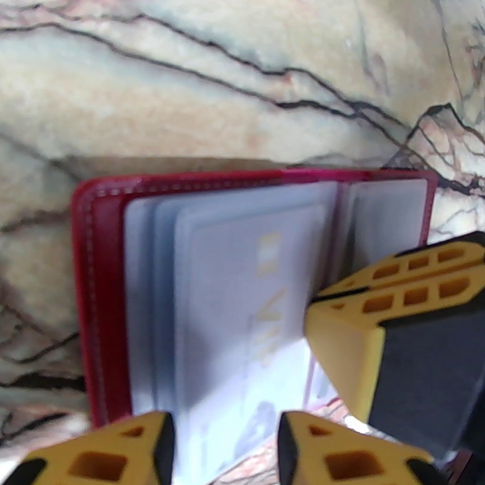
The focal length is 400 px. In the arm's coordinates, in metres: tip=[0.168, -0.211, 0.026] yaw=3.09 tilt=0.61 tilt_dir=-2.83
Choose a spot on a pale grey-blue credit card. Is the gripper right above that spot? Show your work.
Pale grey-blue credit card: pixel (238, 306)
Going straight down, the gripper lands at: (184, 392)
Offset right in the image ≈ 0.018 m
Offset up in the image ≈ 0.021 m
Image right, in the arm's axes = (cos(yaw), sin(yaw)) = (cos(3.09), sin(3.09)) = (-0.999, 0.052)
Image up, in the arm's axes = (-sin(yaw), cos(yaw)) = (-0.052, -0.999)
Move = offset right × image right + offset up × image up = 0.018 × (-0.999, 0.052) + 0.021 × (-0.052, -0.999) = (-0.019, -0.020) m
Goal = tip + move = (0.168, -0.211) + (-0.019, -0.020) = (0.149, -0.231) m
Distance to move = √((-0.019)² + (-0.020)²) = 0.028 m
Lined up (within 0.02 m)? 0.028 ≥ 0.02, so no
